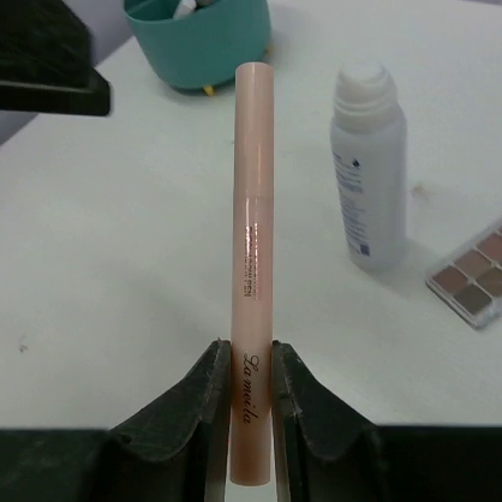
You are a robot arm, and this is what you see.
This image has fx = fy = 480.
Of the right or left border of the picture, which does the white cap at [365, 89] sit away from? Left
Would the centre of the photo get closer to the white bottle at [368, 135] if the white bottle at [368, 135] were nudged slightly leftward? Yes
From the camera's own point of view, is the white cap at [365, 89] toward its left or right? Right
